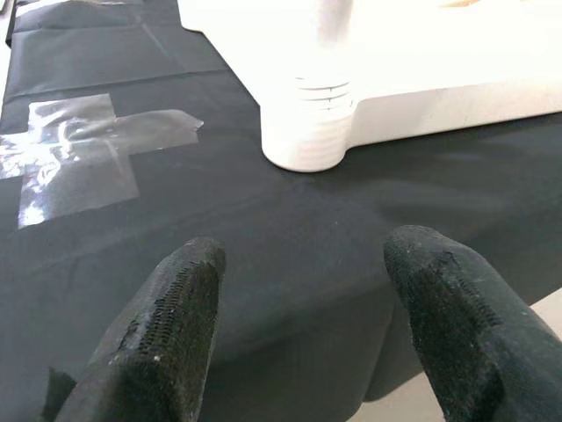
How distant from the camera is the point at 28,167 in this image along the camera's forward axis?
8.62 inches

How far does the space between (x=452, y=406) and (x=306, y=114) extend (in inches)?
6.52

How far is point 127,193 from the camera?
20.8 centimetres

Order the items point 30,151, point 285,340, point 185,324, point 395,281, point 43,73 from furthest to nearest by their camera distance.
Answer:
point 43,73 > point 30,151 > point 285,340 > point 395,281 > point 185,324

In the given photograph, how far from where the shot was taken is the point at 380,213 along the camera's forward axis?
0.204m

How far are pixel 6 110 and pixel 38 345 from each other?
226 millimetres

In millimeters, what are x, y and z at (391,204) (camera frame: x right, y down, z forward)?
(63, -4, 211)

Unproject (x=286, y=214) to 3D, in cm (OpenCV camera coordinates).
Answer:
(0.1, 0.2, 20.0)

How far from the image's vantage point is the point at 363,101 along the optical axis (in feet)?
0.724

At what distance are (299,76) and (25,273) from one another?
16.3 cm

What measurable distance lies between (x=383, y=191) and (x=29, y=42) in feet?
1.392

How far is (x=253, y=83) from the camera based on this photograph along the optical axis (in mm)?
305

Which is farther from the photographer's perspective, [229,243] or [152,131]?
[152,131]

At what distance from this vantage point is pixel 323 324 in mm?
158

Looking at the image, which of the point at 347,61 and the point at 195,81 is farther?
the point at 195,81

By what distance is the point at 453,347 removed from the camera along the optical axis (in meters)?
0.067

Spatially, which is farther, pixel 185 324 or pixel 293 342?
pixel 293 342

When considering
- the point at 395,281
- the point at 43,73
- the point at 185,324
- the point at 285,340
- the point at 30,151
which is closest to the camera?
the point at 185,324

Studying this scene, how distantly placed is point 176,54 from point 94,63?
0.277 ft

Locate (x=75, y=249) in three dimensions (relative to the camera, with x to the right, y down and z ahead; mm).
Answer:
(-101, 18, 171)

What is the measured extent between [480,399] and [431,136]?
248mm

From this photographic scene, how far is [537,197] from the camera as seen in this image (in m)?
0.227

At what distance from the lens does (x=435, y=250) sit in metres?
0.079
